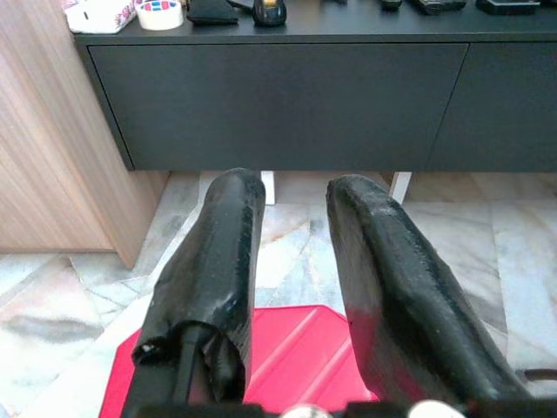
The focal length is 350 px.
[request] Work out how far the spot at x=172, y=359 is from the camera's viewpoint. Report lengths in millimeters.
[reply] 65 mm.
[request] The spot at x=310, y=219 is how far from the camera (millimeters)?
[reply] 1084 mm.
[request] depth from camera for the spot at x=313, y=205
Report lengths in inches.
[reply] 44.2 in.
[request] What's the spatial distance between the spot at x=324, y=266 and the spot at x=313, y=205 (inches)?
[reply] 9.1 in.
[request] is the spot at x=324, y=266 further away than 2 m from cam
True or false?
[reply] False.
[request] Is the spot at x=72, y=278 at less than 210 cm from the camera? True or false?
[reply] True.
